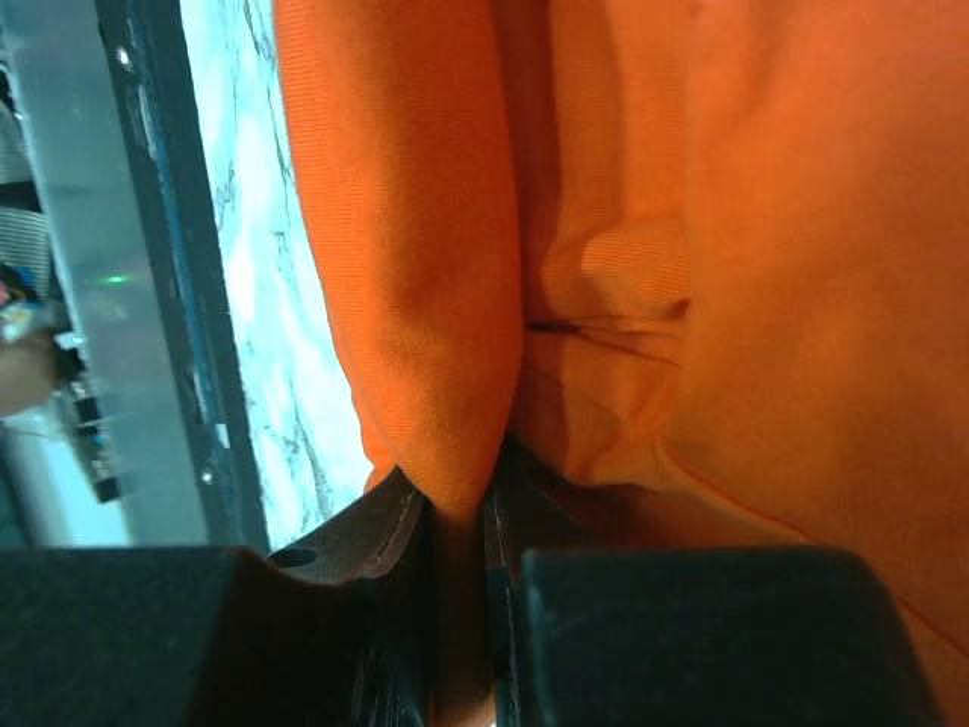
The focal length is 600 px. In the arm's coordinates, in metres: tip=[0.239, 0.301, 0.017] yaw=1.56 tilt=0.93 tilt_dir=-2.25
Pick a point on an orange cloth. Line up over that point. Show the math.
Orange cloth: at (704, 200)
Spot straight below the gripper: (464, 445)
Offset right in the picture ≈ 0.061 m
Offset up in the picture ≈ 0.063 m
Picture right, in the arm's axes = (cos(yaw), sin(yaw)) = (cos(1.56), sin(1.56)) = (0.011, 1.000)
Picture up, in the arm's axes = (-sin(yaw), cos(yaw)) = (-1.000, 0.011)
Move = offset right · picture right + offset up · picture up = 0.061 · (0.011, 1.000) + 0.063 · (-1.000, 0.011) = (-0.062, 0.062) m
Target = tip + move = (0.239, 0.301) + (-0.062, 0.062) = (0.177, 0.363) m
Length of the move = √((-0.062)² + 0.062²) = 0.088 m
Lined up already (within 0.02 m)? 0.088 ≥ 0.02, so no
